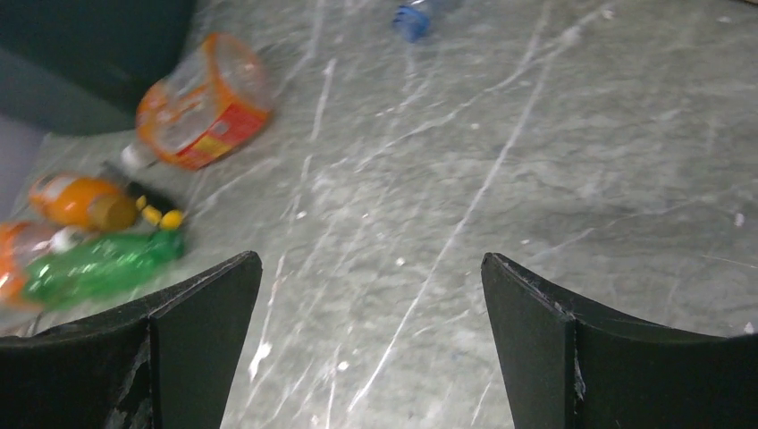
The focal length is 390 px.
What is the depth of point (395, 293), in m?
0.312
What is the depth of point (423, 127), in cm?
34.9
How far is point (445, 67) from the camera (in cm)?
36.0
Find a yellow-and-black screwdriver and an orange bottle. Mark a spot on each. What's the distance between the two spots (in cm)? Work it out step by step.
Yellow-and-black screwdriver: at (159, 209), depth ≈ 41.0 cm
Orange bottle: at (77, 200), depth ≈ 42.8 cm
Difference in the image plane ≈ 10.4 cm
Depth difference = 42.8 - 41.0 = 1.8 cm
Straight-line distance = √(difference in the image plane² + depth difference²) = √(10.4² + 1.8²) = 10.6 cm
